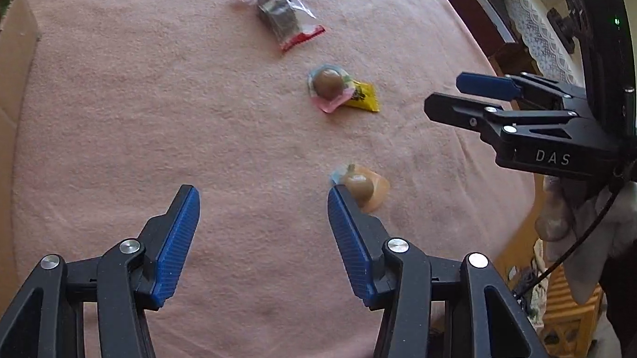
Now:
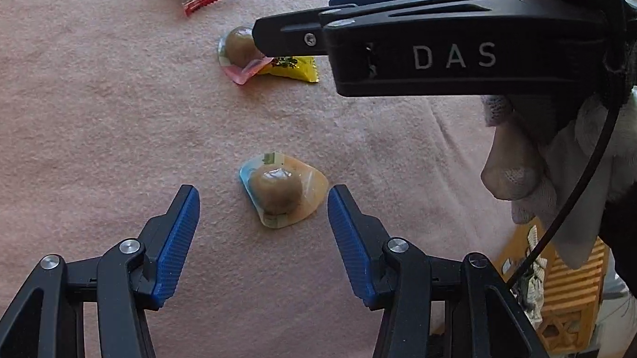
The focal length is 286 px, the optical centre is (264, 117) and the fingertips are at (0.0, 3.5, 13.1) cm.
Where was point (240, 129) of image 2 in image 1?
[328, 146]
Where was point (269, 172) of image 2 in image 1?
[352, 177]
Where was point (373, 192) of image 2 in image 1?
[414, 193]
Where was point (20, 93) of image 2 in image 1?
[145, 111]
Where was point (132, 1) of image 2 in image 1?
[234, 37]
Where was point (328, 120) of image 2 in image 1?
[385, 140]
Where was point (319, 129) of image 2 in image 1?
[380, 146]
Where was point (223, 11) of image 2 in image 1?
[307, 51]
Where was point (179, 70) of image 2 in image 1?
[282, 99]
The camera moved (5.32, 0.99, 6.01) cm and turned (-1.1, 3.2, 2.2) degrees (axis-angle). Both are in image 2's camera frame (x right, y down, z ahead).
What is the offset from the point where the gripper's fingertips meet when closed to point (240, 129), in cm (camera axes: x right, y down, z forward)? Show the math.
Match in image 1: (328, 146)
Lens distortion: small
Without the rotation = (328, 146) rotated by (1.1, -3.2, -2.2) degrees = (312, 138)
Parallax in x = 312 - 240 = 72 px
Pixels from centre = 312 - 264 = 48 px
Depth = (focal length * move right - pixels from centre * move ahead) / parallax = (286 * 5.32 - 48 * 6.01) / 72 = (1521.52 - 288.48) / 72 = 1233.04 / 72 = 17.1 cm
Right of the camera = (x - centre x) * depth / focal length = (240 - 264) * 17.1 / 286 = -1.4 cm
Down from the camera = (y - centre y) * depth / focal length = (129 - 117) * 17.1 / 286 = 0.7 cm
From the fingertips = (right, down, depth) - fingertips = (-1.4, 0.7, 17.1) - (0.0, 3.5, 13.1) = (-1.4, -2.8, 4.0) cm
Is that point where the fingertips would close? no
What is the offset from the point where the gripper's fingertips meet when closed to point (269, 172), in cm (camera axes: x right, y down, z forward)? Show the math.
Match in image 1: (352, 177)
Lens distortion: too large to triangulate
Depth by eye: about 14.4 cm
Right of the camera = (x - centre x) * depth / focal length = (269 - 264) * 14.4 / 286 = 0.3 cm
Down from the camera = (y - centre y) * depth / focal length = (172 - 117) * 14.4 / 286 = 2.8 cm
From the fingertips = (right, down, depth) - fingertips = (0.3, 2.8, 14.4) - (0.0, 3.5, 13.1) = (0.3, -0.7, 1.3) cm
Is that point where the fingertips would close? maybe
